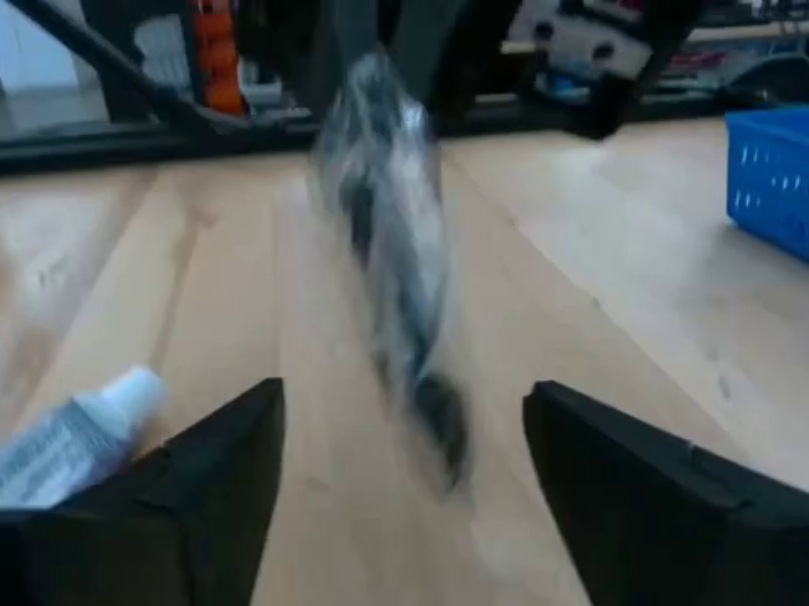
### Quick check: if the gripper pushes 8.2 cm straight ahead, do the fingertips stop short of the bottle?
no

### So in this shot, is the bottle right or left of the blue bin @ x=806, y=196?
left

### which way does the bottle move in the image to get to the blue bin @ x=806, y=196, up or down?
up

### Does sliding the bottle across to the blue bin @ x=806, y=196 bring it closer to the camera or take it farther from the camera?
farther

